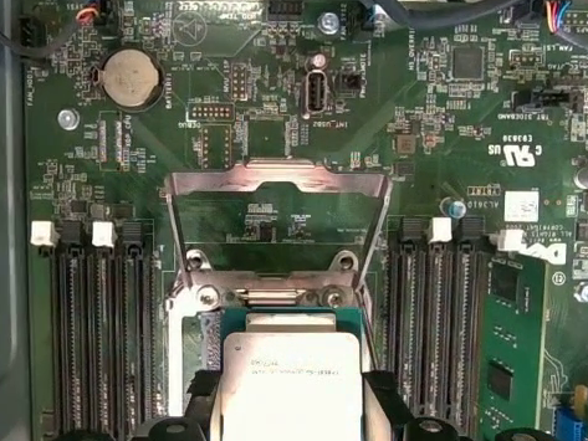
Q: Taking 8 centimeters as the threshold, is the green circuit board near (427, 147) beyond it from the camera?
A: Yep.
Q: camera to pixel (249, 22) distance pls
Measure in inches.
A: 6.9 inches.
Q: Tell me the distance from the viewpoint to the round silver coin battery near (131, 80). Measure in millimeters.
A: 168 millimeters.
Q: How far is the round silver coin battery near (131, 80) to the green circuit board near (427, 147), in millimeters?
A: 110 millimeters.
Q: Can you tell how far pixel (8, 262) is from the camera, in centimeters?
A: 16.9 centimeters.
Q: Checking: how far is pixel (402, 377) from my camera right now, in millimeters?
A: 191 millimeters.
